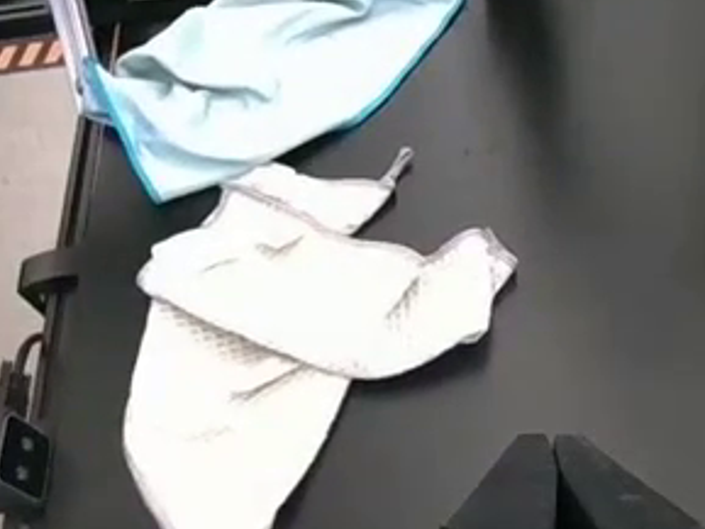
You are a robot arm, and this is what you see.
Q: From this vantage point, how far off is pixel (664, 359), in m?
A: 0.464 m
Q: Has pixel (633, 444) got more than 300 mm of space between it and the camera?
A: Yes
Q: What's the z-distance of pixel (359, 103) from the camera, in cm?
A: 63.0 cm
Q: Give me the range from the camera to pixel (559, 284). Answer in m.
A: 0.511 m
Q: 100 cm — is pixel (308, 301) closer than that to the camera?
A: Yes
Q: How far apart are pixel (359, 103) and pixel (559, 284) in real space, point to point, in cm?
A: 22.3 cm
